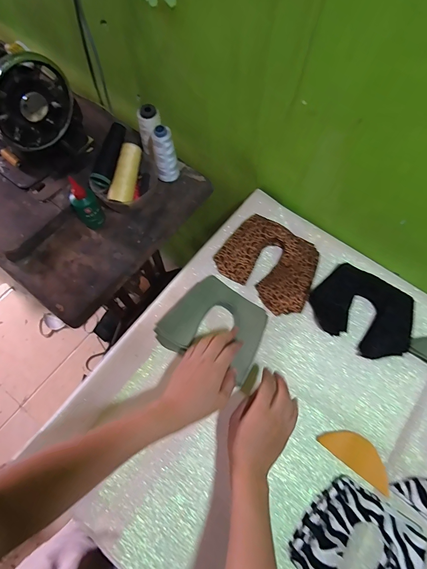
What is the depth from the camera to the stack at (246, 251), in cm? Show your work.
Edges: (227, 239), (307, 301)
Physical size across the line of sight ≈ 17.8 cm
Apparent size = √((307 − 227)² + (301 − 239)²) = 101 px
Focal length ≈ 320 px
Depth = focal length × physical size / apparent size = 320 × 17.8 / 101 = 56.4 cm
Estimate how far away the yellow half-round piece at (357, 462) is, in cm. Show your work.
Edges: (317, 436), (388, 494)
Physical size across the line of sight ≈ 13.3 cm
Apparent size = √((388 − 317)² + (494 − 436)²) = 92 px
Depth = focal length × physical size / apparent size = 320 × 13.3 / 92 = 46.3 cm
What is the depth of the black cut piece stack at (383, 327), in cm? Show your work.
Edges: (313, 289), (409, 347)
Physical size across the line of sight ≈ 18.9 cm
Apparent size = √((409 − 313)² + (347 − 289)²) = 112 px
Depth = focal length × physical size / apparent size = 320 × 18.9 / 112 = 54.0 cm
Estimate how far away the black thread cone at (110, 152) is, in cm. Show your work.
Edges: (119, 123), (97, 189)
Physical size across the line of sight ≈ 12.8 cm
Apparent size = √((119 − 97)² + (189 − 123)²) = 70 px
Depth = focal length × physical size / apparent size = 320 × 12.8 / 70 = 58.5 cm
